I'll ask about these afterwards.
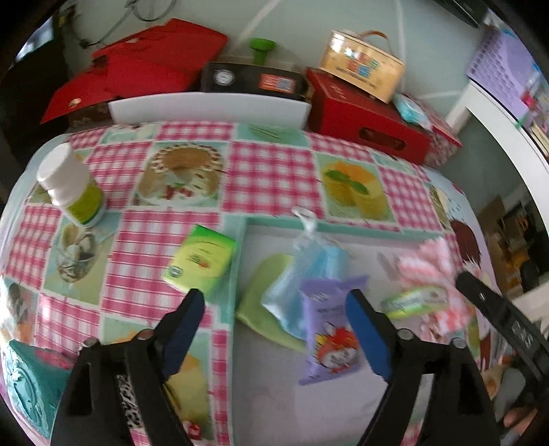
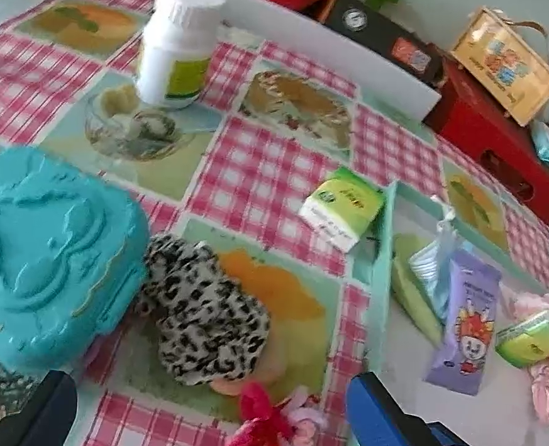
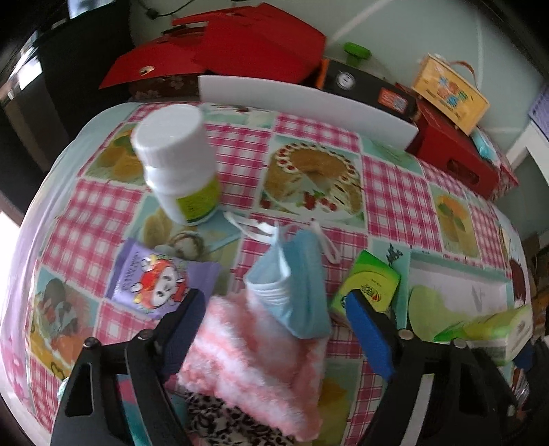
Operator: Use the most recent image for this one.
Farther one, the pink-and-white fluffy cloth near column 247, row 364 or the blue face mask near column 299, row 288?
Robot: blue face mask
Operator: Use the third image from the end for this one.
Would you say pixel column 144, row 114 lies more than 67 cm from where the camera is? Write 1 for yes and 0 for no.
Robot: 0
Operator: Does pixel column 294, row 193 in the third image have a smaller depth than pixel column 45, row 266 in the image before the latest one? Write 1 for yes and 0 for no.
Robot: 0
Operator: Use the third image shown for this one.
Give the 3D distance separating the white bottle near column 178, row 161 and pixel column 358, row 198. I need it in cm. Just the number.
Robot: 18.9
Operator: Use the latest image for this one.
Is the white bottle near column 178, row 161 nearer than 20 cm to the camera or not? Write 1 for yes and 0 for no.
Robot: 1
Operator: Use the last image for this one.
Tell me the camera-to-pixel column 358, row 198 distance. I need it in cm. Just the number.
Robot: 22.4
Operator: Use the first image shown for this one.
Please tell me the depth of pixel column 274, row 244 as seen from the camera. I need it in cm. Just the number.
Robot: 21.7
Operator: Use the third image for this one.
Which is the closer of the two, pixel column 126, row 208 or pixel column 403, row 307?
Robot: pixel column 403, row 307
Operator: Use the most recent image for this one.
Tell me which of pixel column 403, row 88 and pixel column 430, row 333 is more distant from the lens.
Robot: pixel column 403, row 88
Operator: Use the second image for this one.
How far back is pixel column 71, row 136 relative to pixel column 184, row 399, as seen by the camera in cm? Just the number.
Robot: 6.7
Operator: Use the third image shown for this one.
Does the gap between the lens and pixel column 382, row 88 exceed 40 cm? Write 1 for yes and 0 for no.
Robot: 0
